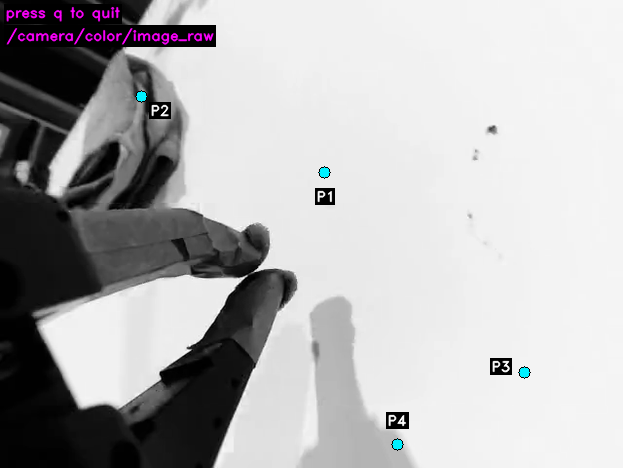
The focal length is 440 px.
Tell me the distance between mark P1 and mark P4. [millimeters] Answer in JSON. {"value_mm": 110}
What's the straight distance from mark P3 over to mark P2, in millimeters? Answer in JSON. {"value_mm": 348}
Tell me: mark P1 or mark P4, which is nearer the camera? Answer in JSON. {"value": "mark P4"}
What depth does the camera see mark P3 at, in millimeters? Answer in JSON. {"value_mm": 108}
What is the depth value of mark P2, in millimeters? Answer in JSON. {"value_mm": 359}
